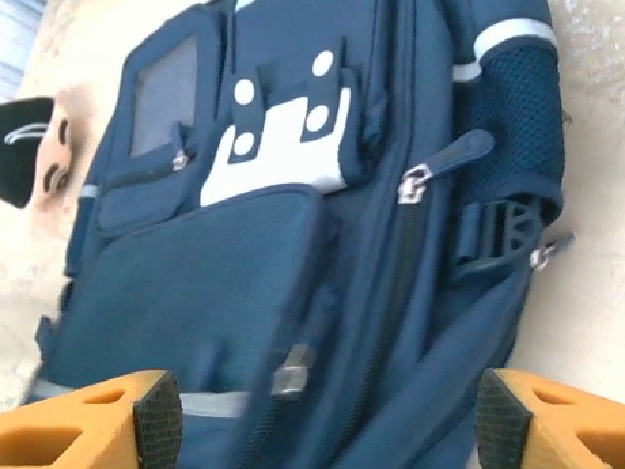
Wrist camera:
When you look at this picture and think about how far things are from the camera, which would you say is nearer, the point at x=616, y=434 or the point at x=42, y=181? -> point at x=616, y=434
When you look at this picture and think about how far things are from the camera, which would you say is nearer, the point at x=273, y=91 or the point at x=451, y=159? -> point at x=451, y=159
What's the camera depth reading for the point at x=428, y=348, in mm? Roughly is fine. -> 220
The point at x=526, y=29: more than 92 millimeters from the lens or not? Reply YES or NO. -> YES
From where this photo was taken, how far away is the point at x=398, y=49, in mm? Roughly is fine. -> 252
